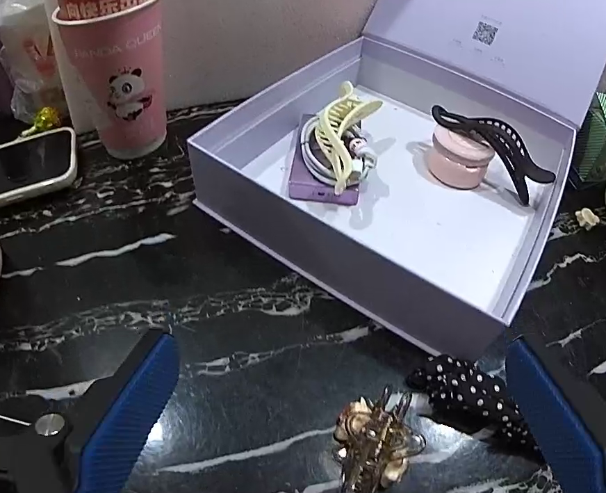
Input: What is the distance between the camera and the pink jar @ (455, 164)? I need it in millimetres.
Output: Maybe 311 millimetres.
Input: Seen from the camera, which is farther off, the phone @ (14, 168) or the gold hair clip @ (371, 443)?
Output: The phone is deeper.
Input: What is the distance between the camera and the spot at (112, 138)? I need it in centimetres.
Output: 31.7 centimetres or so.
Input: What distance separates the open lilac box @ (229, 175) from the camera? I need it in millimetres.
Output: Close to 255 millimetres.
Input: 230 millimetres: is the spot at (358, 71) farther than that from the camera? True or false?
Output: true
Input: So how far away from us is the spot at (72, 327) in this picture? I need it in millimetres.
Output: Estimated at 241 millimetres.
